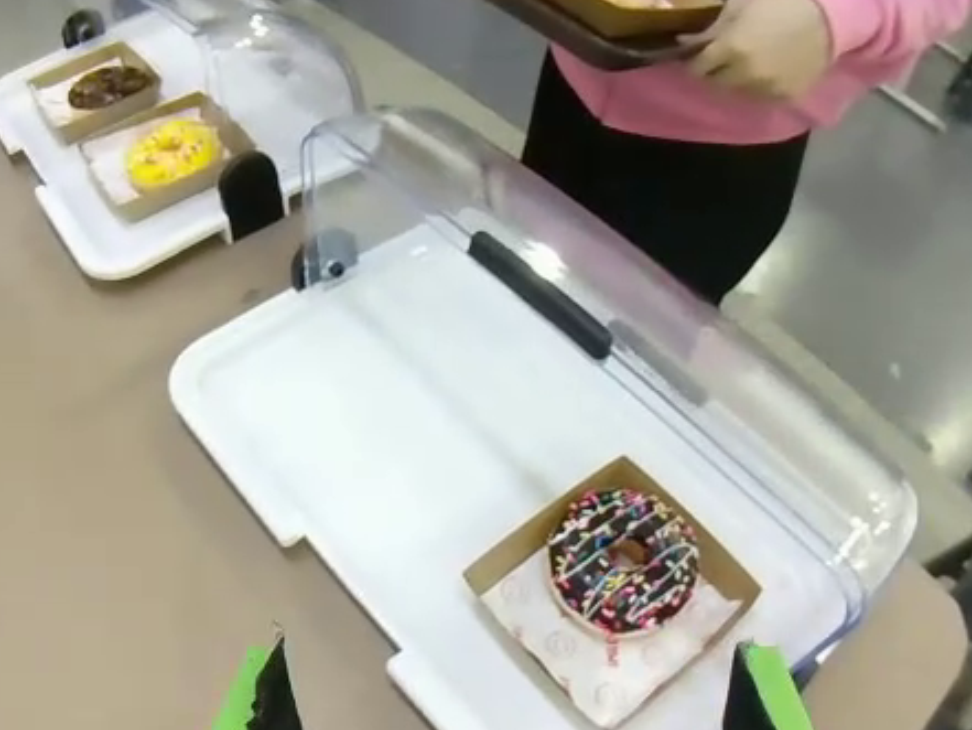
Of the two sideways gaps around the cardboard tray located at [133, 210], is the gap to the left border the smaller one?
Yes
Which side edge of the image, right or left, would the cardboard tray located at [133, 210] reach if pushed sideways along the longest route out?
Right
